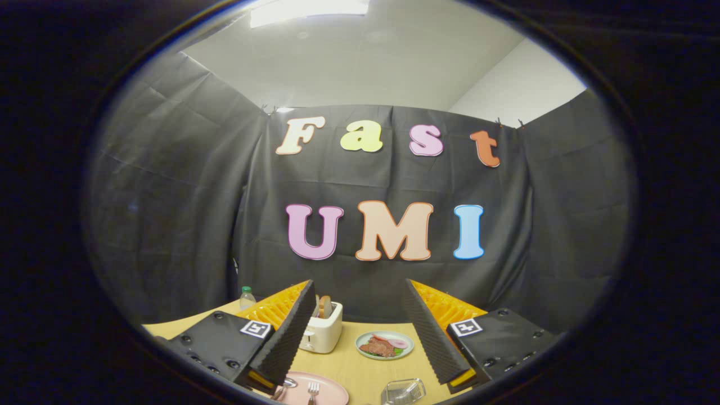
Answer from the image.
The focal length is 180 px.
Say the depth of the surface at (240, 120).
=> 88.2 cm
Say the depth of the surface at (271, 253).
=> 84.1 cm
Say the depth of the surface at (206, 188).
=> 72.2 cm
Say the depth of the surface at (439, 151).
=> 92.7 cm
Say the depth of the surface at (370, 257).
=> 80.5 cm
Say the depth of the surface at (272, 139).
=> 101.7 cm
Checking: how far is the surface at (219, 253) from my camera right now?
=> 75.5 cm
